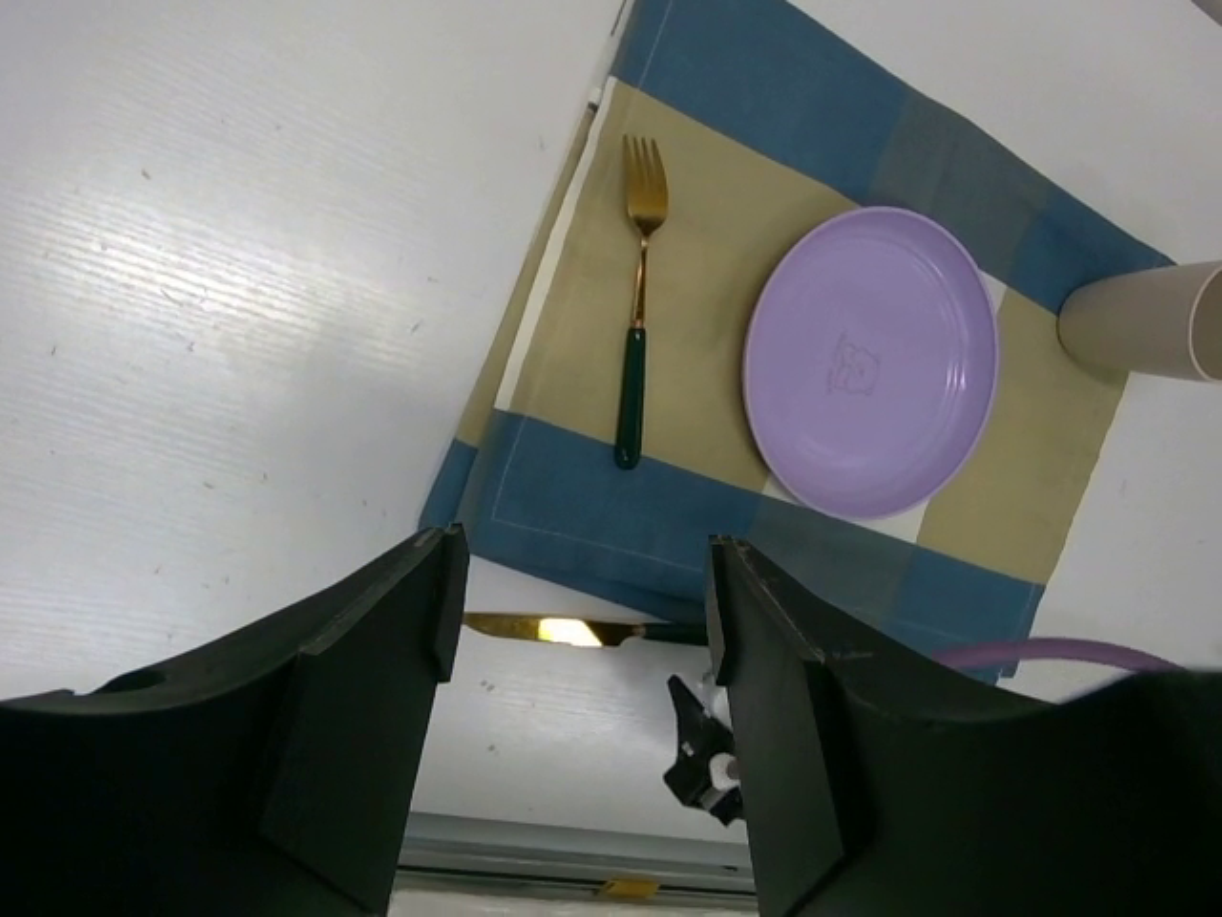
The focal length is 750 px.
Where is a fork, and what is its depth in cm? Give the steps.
Position in the image: (646, 195)
Endpoints: (638, 461), (646, 140)
Size in pixels = sqrt((646 - 638)**2 + (461 - 140)**2) = 321 px
True size ~ 18.3 cm
Depth = focal length * true size / size in pixels = 750 * 18.3 / 321 = 42.8 cm
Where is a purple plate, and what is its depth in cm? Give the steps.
Position in the image: (871, 339)
Endpoints: (870, 209), (870, 516)
Size in pixels = 516 - 209 = 307 px
True size ~ 19.8 cm
Depth = focal length * true size / size in pixels = 750 * 19.8 / 307 = 48.4 cm
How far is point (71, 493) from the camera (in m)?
0.35
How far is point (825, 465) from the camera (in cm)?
49.8
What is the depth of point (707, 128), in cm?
43.5
